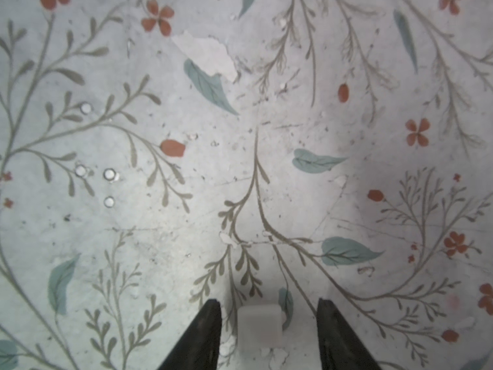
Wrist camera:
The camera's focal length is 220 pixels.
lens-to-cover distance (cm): 10.9
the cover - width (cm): 2.2
